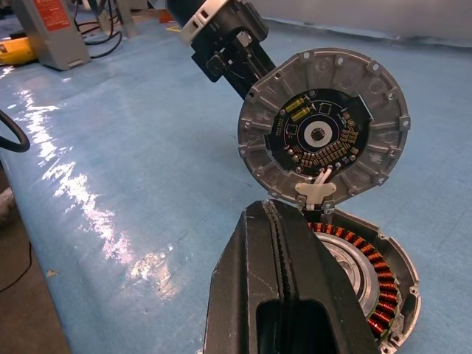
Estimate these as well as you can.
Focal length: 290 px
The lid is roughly 9 centimeters across.
